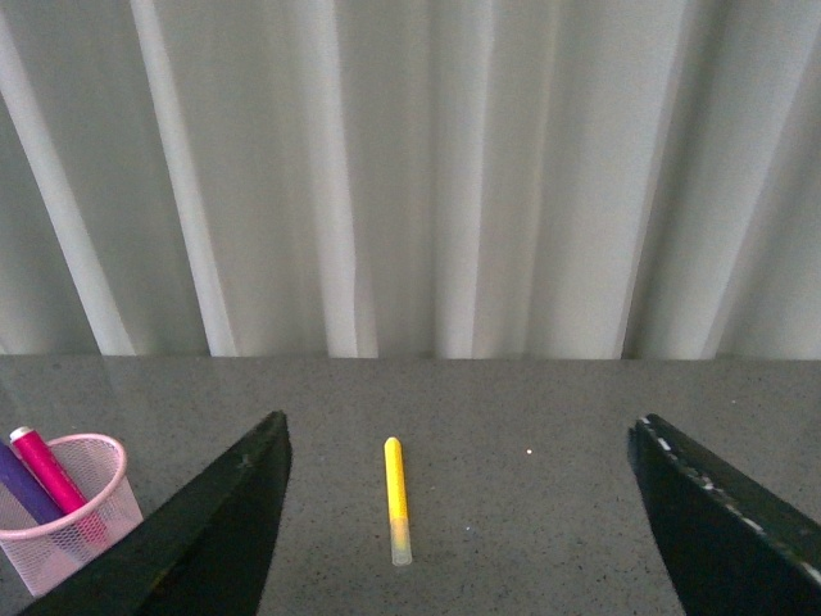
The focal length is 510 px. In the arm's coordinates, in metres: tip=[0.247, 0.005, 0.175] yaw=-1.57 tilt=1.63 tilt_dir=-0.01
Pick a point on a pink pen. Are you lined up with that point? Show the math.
Pink pen: pixel (50, 470)
Where the gripper would land if lowered straight down: below the picture
Error right in the picture ≈ -0.265 m
Error up in the picture ≈ 0.188 m
Picture right, in the arm's axes = (cos(yaw), sin(yaw)) = (cos(-1.57), sin(-1.57)) = (0.001, -1.000)
Picture up, in the arm's axes = (-sin(yaw), cos(yaw)) = (1.000, 0.001)
Move = error right × picture right + error up × picture up = -0.265 × (0.001, -1.000) + 0.188 × (1.000, 0.001) = (0.188, 0.265) m
New position = tip + move = (0.247, 0.005) + (0.188, 0.265) = (0.435, 0.270) m
Length of the move = √(0.188² + 0.265²) = 0.325 m
Lined up (within 0.02 m)? 0.325 ≥ 0.02, so no
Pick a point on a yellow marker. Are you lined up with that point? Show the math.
Yellow marker: pixel (397, 498)
Where the gripper would land if lowered straight down: below the picture
Error right in the picture ≈ -0.028 m
Error up in the picture ≈ 0.238 m
Picture right, in the arm's axes = (cos(yaw), sin(yaw)) = (cos(-1.57), sin(-1.57)) = (0.001, -1.000)
Picture up, in the arm's axes = (-sin(yaw), cos(yaw)) = (1.000, 0.001)
Move = error right × picture right + error up × picture up = -0.028 × (0.001, -1.000) + 0.238 × (1.000, 0.001) = (0.238, 0.028) m
New position = tip + move = (0.247, 0.005) + (0.238, 0.028) = (0.485, 0.033) m
Length of the move = √(0.238² + 0.028²) = 0.240 m
Lined up (within 0.02 m)? 0.240 ≥ 0.02, so no
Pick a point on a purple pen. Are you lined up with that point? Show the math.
Purple pen: pixel (25, 488)
Where the gripper would land if lowered straight down: below the picture
Error right in the picture ≈ -0.273 m
Error up in the picture ≈ 0.172 m
Picture right, in the arm's axes = (cos(yaw), sin(yaw)) = (cos(-1.57), sin(-1.57)) = (0.001, -1.000)
Picture up, in the arm's axes = (-sin(yaw), cos(yaw)) = (1.000, 0.001)
Move = error right × picture right + error up × picture up = -0.273 × (0.001, -1.000) + 0.172 × (1.000, 0.001) = (0.172, 0.273) m
New position = tip + move = (0.247, 0.005) + (0.172, 0.273) = (0.419, 0.278) m
Length of the move = √(0.172² + 0.273²) = 0.323 m
Lined up (within 0.02 m)? 0.323 ≥ 0.02, so no
